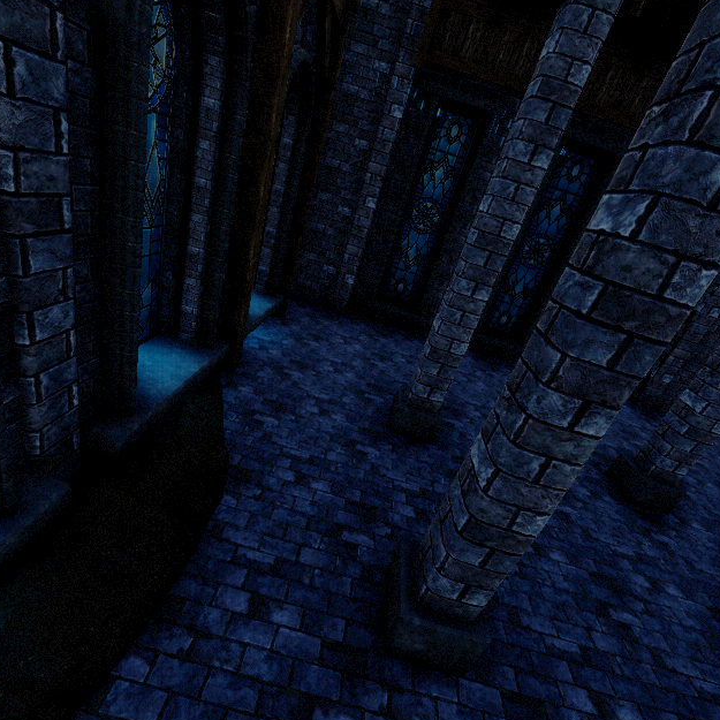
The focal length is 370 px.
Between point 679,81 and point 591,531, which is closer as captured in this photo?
point 679,81

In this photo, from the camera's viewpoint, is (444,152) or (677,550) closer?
(677,550)

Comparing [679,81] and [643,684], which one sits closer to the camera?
[679,81]

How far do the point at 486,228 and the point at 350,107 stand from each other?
577cm

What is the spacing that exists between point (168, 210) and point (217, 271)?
85 cm

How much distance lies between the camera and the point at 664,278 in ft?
5.75

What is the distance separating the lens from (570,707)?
3050mm

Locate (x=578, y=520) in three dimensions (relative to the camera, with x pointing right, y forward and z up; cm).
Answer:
(308, 523, -225)

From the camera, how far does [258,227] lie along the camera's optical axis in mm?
5120

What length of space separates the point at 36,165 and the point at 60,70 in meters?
0.56

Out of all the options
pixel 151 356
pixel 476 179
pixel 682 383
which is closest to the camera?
pixel 151 356

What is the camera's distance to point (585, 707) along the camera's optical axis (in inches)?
121

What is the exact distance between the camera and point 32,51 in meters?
1.94

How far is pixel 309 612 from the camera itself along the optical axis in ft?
10.2

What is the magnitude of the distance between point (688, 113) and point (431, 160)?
826 centimetres

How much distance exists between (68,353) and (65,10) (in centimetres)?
217

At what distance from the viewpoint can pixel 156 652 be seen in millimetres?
2578

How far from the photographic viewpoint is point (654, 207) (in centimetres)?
166

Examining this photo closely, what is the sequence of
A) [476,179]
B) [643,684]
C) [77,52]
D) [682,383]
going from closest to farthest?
[77,52] < [643,684] < [476,179] < [682,383]

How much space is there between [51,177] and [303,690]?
150 inches

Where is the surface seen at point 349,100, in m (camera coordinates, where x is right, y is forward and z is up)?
(-0.24, 8.20, 5.79)

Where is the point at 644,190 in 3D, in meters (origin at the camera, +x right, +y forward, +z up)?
(1.31, 1.70, 0.78)

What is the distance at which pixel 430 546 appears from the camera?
2.94 meters
